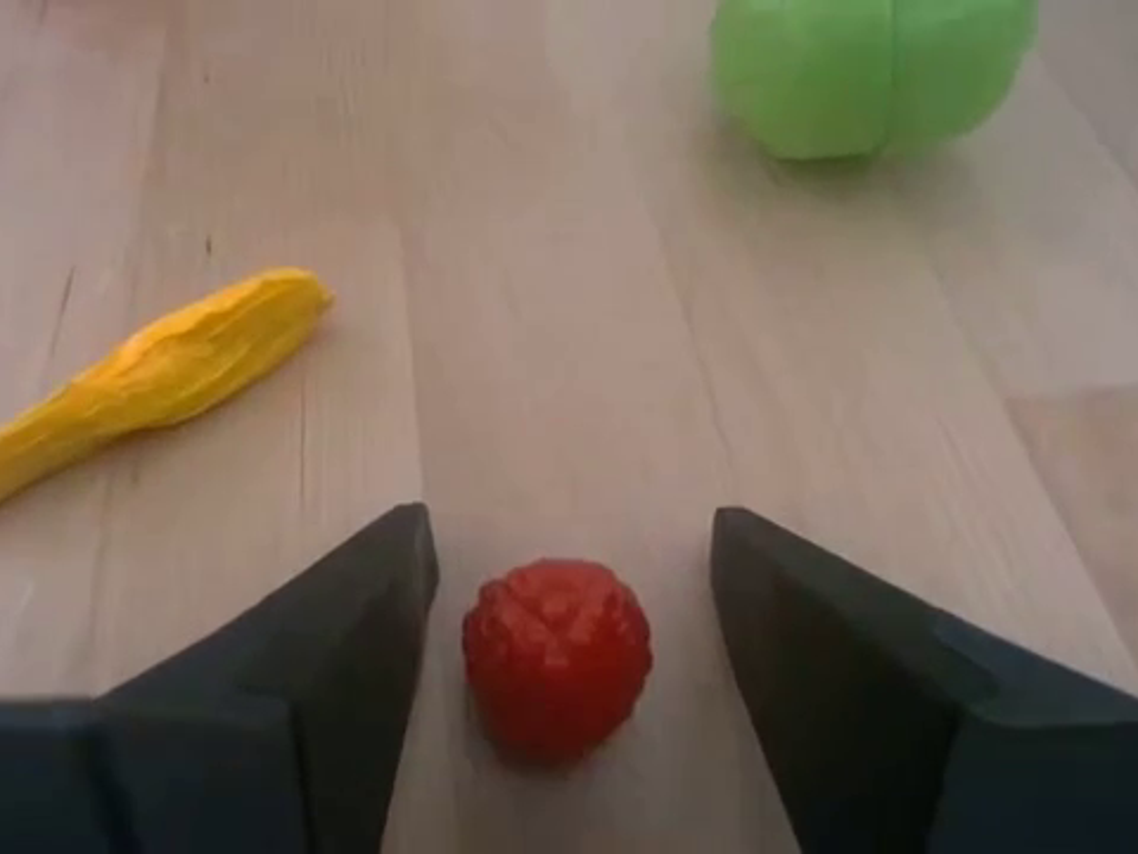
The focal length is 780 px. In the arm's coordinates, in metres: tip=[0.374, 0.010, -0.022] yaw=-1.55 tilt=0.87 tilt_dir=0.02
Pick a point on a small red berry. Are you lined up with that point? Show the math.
Small red berry: at (558, 658)
Going straight down, the gripper lands at: (579, 552)
Offset right in the image ~ -0.005 m
Offset up in the image ~ -0.018 m
Image right, in the arm's axes = (cos(yaw), sin(yaw)) = (cos(-1.55), sin(-1.55)) = (0.021, -1.000)
Image up, in the arm's axes = (-sin(yaw), cos(yaw)) = (1.000, 0.021)
Move = offset right * image right + offset up * image up = -0.005 * (0.021, -1.000) + (-0.018) * (1.000, 0.021) = (-0.018, 0.005) m
Target = tip + move = (0.374, 0.010) + (-0.018, 0.005) = (0.356, 0.015) m
Length of the move = sqrt((-0.018)**2 + 0.005**2) = 0.019 m
Lined up (within 0.02 m)? 0.019 < 0.02, so yes
